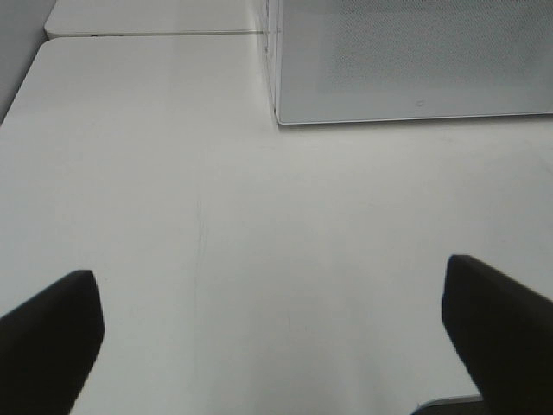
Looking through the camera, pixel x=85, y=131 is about 0.544m away.
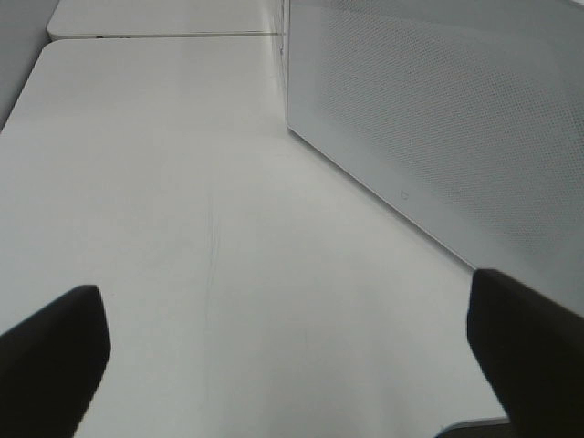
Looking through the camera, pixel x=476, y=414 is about 0.339m away.
